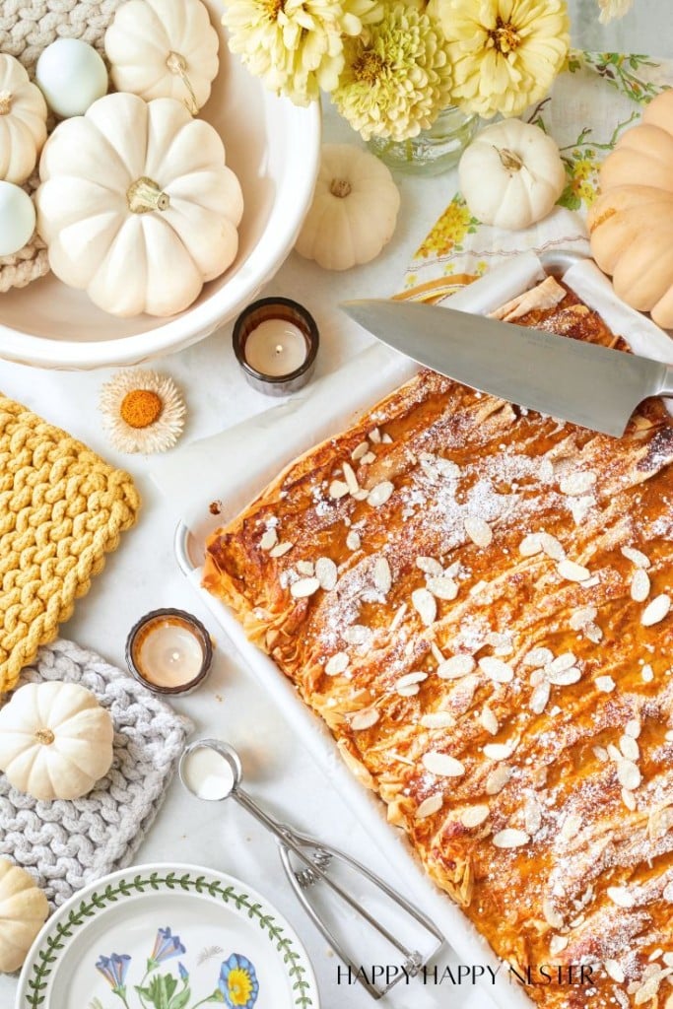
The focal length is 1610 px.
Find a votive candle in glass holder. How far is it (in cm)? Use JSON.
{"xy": [276, 345], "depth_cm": 101.2}
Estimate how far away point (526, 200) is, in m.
0.990
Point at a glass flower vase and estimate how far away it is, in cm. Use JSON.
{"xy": [429, 144], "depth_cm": 101.3}
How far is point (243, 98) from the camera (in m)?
0.958
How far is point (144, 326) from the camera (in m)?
0.943
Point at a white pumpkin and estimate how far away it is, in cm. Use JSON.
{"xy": [137, 205], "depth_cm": 90.8}
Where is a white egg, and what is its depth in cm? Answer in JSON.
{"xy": [71, 77], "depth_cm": 90.8}
